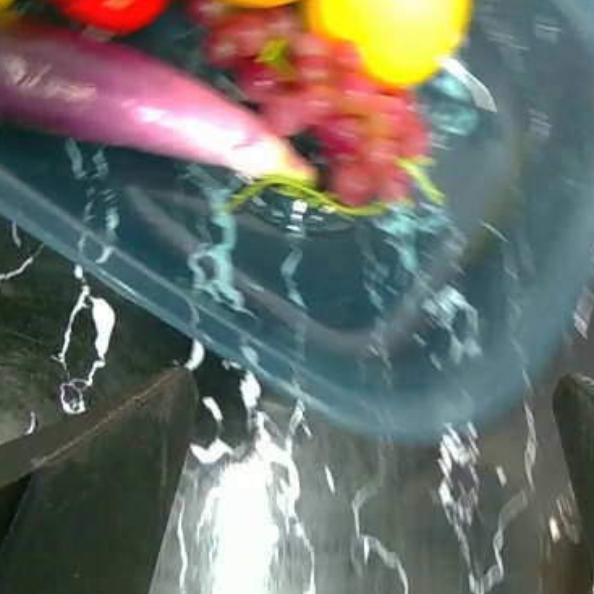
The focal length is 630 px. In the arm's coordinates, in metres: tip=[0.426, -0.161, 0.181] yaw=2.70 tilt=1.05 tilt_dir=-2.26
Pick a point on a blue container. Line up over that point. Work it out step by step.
Blue container: pixel (410, 322)
Going straight down, the gripper lands at: (235, 392)
Offset right in the image ≈ 0.093 m
Offset up in the image ≈ 0.040 m
Image right, in the arm's axes = (cos(yaw), sin(yaw)) = (cos(2.70), sin(2.70)) = (-0.904, 0.427)
Image up, in the arm's axes = (-sin(yaw), cos(yaw)) = (-0.427, -0.904)
Move = offset right * image right + offset up * image up = 0.093 * (-0.904, 0.427) + 0.040 * (-0.427, -0.904) = (-0.101, 0.004) m
Goal = tip + move = (0.426, -0.161) + (-0.101, 0.004) = (0.325, -0.157) m
Distance to move = sqrt((-0.101)^2 + 0.004^2) = 0.101 m
Lined up before the move (within 0.02 m)? 0.101 >= 0.02, so no
